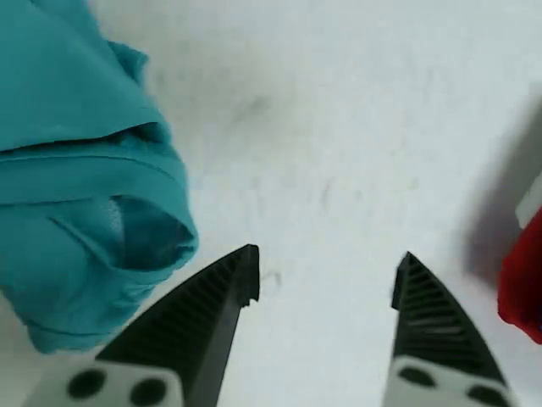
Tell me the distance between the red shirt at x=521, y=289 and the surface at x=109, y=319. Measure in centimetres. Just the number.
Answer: 20
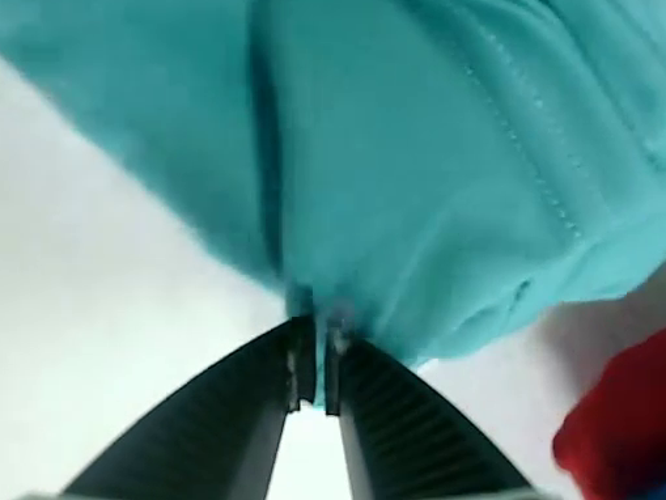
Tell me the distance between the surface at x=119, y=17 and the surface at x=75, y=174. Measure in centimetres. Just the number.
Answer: 4
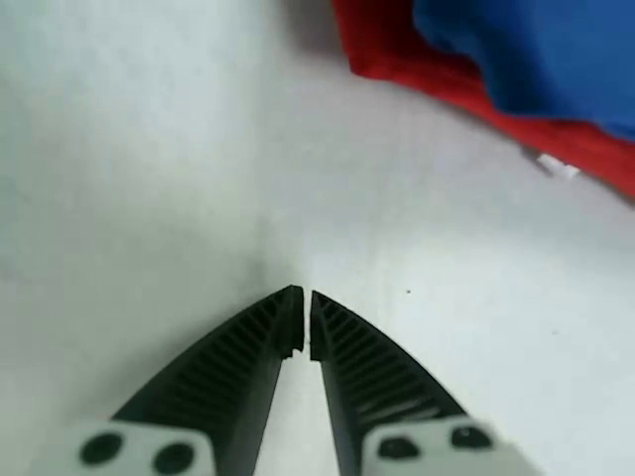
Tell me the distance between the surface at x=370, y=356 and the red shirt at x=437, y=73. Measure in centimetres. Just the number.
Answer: 7
